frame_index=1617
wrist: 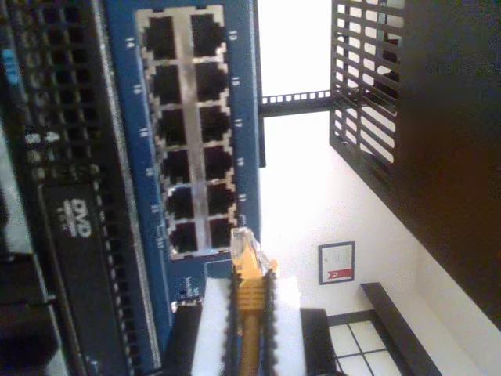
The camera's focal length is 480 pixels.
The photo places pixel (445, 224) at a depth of 34.7 centimetres.
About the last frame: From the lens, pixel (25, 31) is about 12.8 centimetres away.
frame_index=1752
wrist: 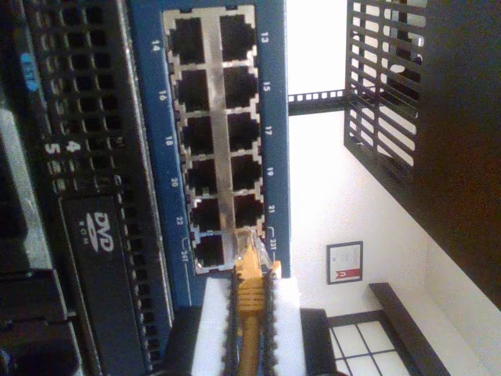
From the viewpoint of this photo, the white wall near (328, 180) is 405.0 centimetres away.
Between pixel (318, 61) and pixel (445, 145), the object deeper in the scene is pixel (318, 61).
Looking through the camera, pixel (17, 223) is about 13.4 centimetres away.
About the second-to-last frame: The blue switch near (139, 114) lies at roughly 15.2 centimetres from the camera.
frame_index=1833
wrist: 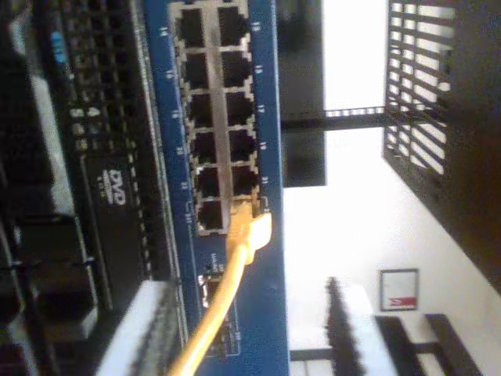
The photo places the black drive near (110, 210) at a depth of 17.4 centimetres.
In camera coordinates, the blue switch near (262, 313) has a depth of 20.7 centimetres.
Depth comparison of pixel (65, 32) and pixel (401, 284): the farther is pixel (401, 284).
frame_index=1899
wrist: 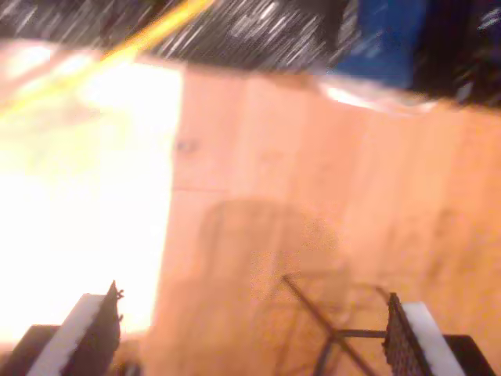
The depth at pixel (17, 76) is 20.2 centimetres.
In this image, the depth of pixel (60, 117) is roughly 25.0 centimetres.
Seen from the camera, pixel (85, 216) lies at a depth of 28.1 centimetres.
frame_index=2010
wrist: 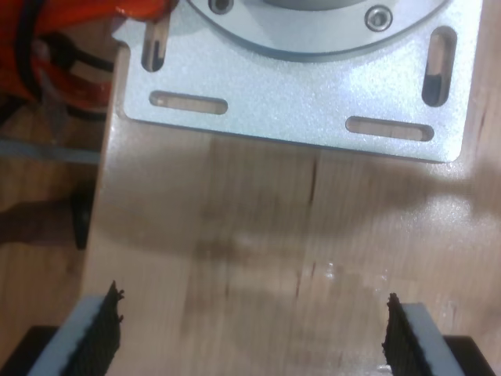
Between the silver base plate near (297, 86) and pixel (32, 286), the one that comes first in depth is the silver base plate near (297, 86).
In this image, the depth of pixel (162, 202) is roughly 18.8 centimetres.
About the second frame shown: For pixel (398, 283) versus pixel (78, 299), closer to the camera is pixel (78, 299).
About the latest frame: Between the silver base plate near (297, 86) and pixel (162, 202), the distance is 6.9 centimetres.
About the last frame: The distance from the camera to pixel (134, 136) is 18.9 centimetres.
